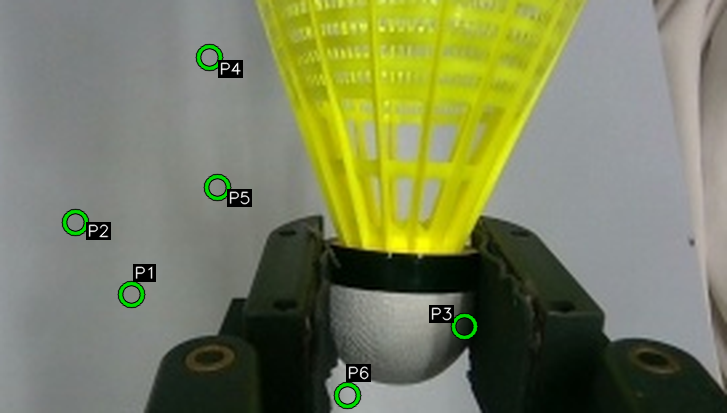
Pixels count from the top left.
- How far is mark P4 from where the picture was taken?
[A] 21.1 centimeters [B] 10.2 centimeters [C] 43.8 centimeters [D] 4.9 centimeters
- [A] 21.1 centimeters
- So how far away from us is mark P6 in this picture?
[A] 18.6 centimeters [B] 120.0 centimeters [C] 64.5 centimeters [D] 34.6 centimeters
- [A] 18.6 centimeters
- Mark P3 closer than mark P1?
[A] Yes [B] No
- [A] Yes
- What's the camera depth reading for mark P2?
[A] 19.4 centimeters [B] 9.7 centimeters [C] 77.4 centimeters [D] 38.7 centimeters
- [A] 19.4 centimeters
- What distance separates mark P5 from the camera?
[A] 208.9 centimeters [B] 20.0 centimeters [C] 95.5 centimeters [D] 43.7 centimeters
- [B] 20.0 centimeters
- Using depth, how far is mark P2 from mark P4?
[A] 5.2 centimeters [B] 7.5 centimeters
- [B] 7.5 centimeters
